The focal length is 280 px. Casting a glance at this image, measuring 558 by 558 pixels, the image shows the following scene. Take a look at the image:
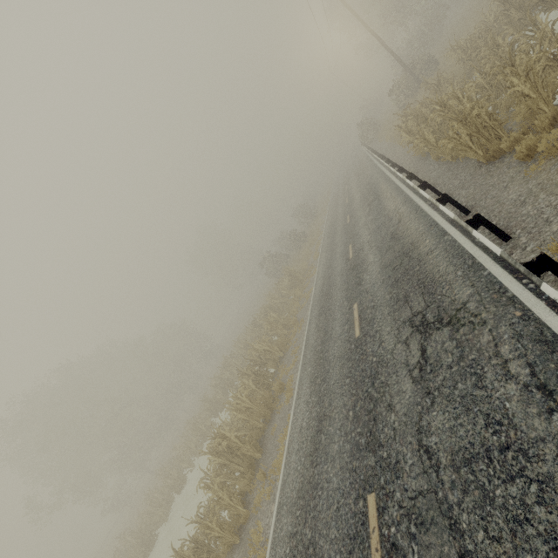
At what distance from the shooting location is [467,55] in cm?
1243

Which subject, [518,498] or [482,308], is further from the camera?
[482,308]

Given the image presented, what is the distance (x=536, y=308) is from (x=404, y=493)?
332 cm

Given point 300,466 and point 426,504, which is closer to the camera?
point 426,504

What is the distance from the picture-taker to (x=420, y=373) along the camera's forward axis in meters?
5.19

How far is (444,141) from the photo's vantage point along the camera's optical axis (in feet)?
26.1

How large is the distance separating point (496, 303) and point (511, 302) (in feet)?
0.76

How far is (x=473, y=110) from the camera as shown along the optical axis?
24.9 ft

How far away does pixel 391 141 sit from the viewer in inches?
898

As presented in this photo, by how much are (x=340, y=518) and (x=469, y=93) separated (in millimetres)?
11643

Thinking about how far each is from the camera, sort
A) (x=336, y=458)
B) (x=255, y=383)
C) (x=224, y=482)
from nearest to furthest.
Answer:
(x=336, y=458) < (x=224, y=482) < (x=255, y=383)

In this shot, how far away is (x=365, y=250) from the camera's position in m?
12.0

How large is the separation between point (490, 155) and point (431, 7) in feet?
91.0

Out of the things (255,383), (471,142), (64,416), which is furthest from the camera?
(64,416)

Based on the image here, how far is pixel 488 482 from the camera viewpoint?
10.8 feet

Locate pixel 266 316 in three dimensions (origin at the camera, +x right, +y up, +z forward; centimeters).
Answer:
(-100, -294, 2212)

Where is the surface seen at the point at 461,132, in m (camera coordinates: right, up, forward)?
(4.96, 3.99, 7.57)

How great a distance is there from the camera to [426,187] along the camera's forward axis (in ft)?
29.2

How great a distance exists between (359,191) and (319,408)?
17.7 metres

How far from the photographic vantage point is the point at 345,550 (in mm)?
4426

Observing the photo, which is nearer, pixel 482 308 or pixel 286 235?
pixel 482 308
